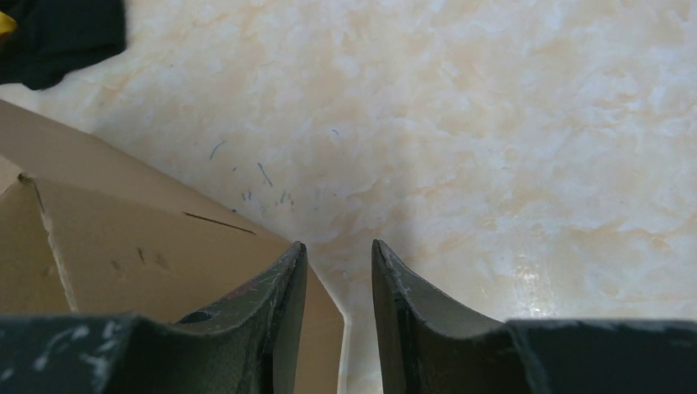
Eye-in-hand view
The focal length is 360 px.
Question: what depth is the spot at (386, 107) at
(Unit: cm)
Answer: 26.8

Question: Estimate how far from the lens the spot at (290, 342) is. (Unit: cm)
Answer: 10.1

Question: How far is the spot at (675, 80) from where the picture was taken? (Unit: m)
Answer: 0.218

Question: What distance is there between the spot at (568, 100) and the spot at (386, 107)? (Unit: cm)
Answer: 12.2

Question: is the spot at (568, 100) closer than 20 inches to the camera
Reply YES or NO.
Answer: YES

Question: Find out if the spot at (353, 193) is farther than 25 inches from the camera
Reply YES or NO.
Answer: NO

